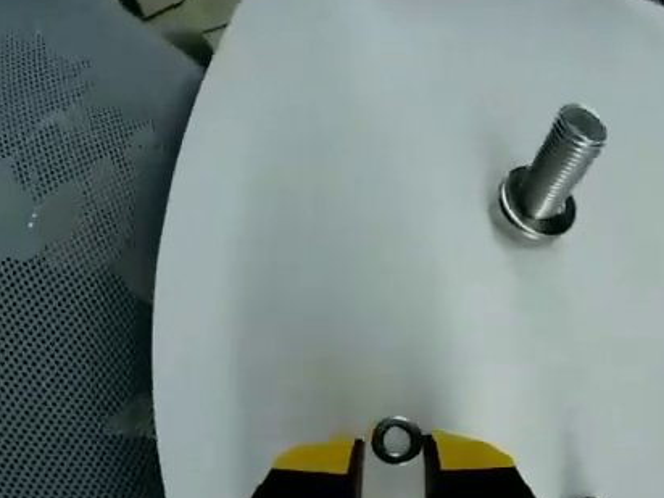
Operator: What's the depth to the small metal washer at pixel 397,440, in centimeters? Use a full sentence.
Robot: From the viewpoint of this photo, the small metal washer at pixel 397,440 is 11.2 centimeters away.
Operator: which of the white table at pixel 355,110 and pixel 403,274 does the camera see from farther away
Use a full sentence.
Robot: Of the pair the white table at pixel 355,110 and pixel 403,274, the one farther out is the white table at pixel 355,110.
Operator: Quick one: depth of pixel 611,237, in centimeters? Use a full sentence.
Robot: The camera is separated from pixel 611,237 by 12.9 centimeters.
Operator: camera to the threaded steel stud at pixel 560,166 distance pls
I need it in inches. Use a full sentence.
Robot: The threaded steel stud at pixel 560,166 appears at a camera distance of 3.8 inches.
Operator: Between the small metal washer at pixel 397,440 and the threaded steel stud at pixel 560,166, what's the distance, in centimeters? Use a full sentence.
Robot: The Euclidean distance from the small metal washer at pixel 397,440 to the threaded steel stud at pixel 560,166 measures 11.7 centimeters.
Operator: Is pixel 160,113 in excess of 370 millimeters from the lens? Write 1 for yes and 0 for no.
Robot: 0
